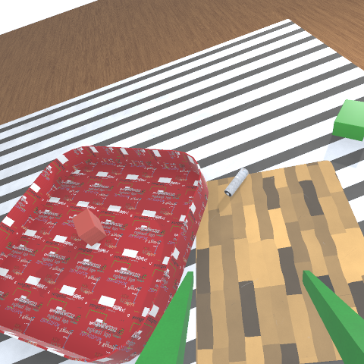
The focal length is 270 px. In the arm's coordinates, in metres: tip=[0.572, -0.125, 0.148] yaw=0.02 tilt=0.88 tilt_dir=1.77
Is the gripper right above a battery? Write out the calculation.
Battery: pixel (236, 182)
Where the gripper would land if it went straight down: (267, 327)
Gap right in the picture: about -0.022 m
Gap up in the picture: about 0.199 m
Picture right, in the arm's axes = (cos(yaw), sin(yaw)) = (cos(0.02), sin(0.02)) = (1.000, 0.020)
Picture up, in the arm's axes = (-sin(yaw), cos(yaw)) = (-0.020, 1.000)
Move = gap right * picture right + gap up * picture up = -0.022 * (1.000, 0.020) + 0.199 * (-0.020, 1.000) = (-0.026, 0.199) m
New position = tip + move = (0.572, -0.125) + (-0.026, 0.199) = (0.546, 0.074) m
Length of the move = sqrt((-0.026)^2 + 0.199^2) = 0.201 m
Lined up (within 0.02 m)? 0.201 >= 0.02, so no
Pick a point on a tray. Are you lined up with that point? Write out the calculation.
Tray: pixel (104, 276)
Where the gripper would land if it went straight down: (267, 327)
Gap right in the picture: about -0.218 m
Gap up in the picture: about 0.075 m
Picture right, in the arm's axes = (cos(yaw), sin(yaw)) = (cos(0.02), sin(0.02)) = (1.000, 0.020)
Picture up, in the arm's axes = (-sin(yaw), cos(yaw)) = (-0.020, 1.000)
Move = gap right * picture right + gap up * picture up = -0.218 * (1.000, 0.020) + 0.075 * (-0.020, 1.000) = (-0.220, 0.071) m
New position = tip + move = (0.572, -0.125) + (-0.220, 0.071) = (0.352, -0.054) m
Length of the move = sqrt((-0.220)^2 + 0.071^2) = 0.231 m
Lined up (within 0.02 m)? 0.231 >= 0.02, so no
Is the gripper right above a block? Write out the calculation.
Block: pixel (88, 227)
Where the gripper would land if it went straight down: (267, 327)
Gap right in the picture: about -0.238 m
Gap up in the picture: about 0.136 m
Picture right, in the arm's axes = (cos(yaw), sin(yaw)) = (cos(0.02), sin(0.02)) = (1.000, 0.020)
Picture up, in the arm's axes = (-sin(yaw), cos(yaw)) = (-0.020, 1.000)
Move = gap right * picture right + gap up * picture up = -0.238 * (1.000, 0.020) + 0.136 * (-0.020, 1.000) = (-0.241, 0.131) m
New position = tip + move = (0.572, -0.125) + (-0.241, 0.131) = (0.331, 0.006) m
Length of the move = sqrt((-0.241)^2 + 0.131^2) = 0.274 m
Lined up (within 0.02 m)? 0.274 >= 0.02, so no
